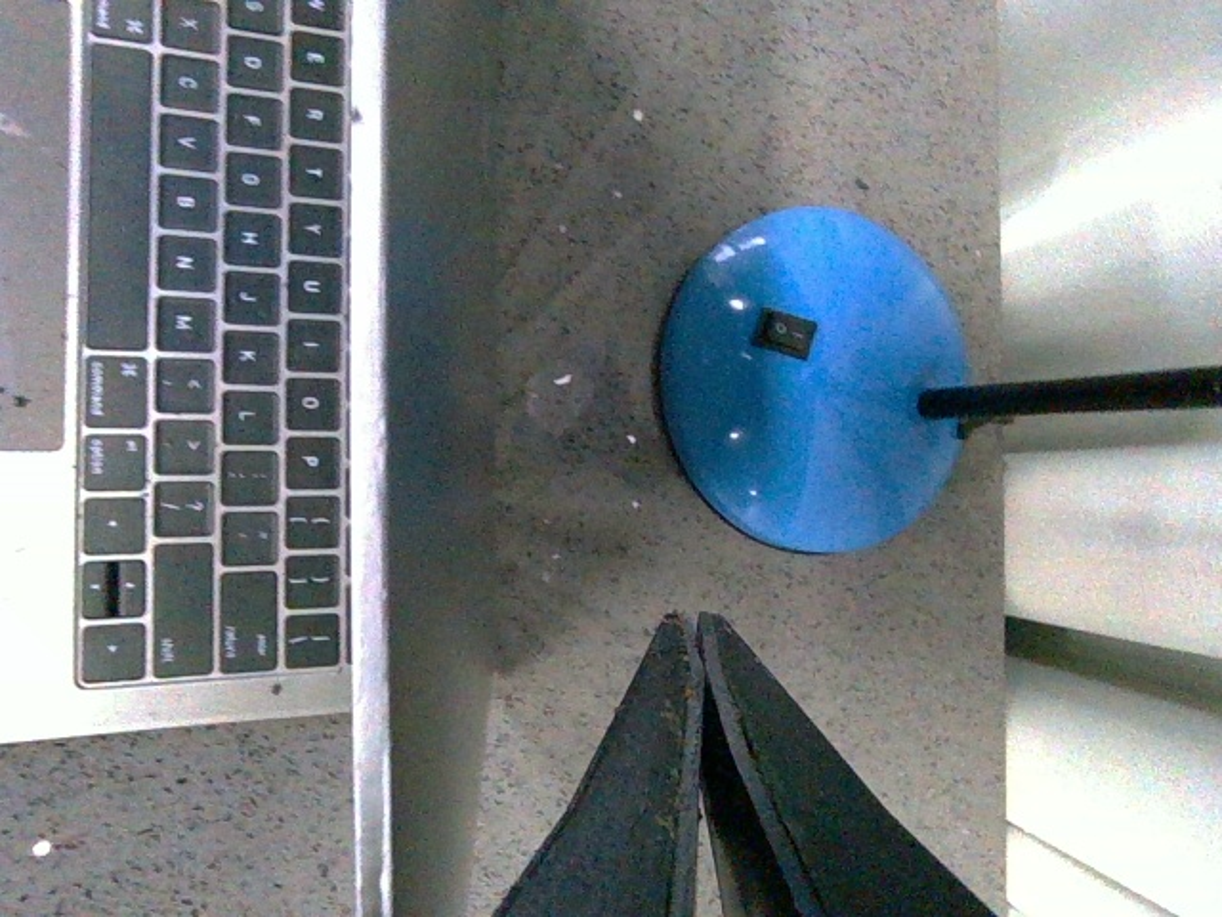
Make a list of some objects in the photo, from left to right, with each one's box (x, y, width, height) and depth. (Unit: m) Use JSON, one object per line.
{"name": "silver laptop", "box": [0, 0, 495, 741], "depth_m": 0.245}
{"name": "blue round lid", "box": [659, 208, 309, 344], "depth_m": 0.278}

